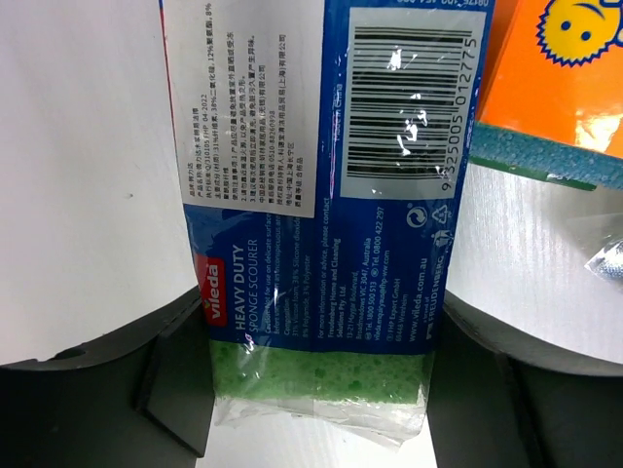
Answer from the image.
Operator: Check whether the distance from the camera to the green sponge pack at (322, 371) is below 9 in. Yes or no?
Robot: Yes.
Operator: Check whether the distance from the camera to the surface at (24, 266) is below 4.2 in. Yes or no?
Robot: No.
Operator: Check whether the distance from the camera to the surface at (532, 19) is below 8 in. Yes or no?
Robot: Yes.
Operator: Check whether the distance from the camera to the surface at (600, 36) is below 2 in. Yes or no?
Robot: No.
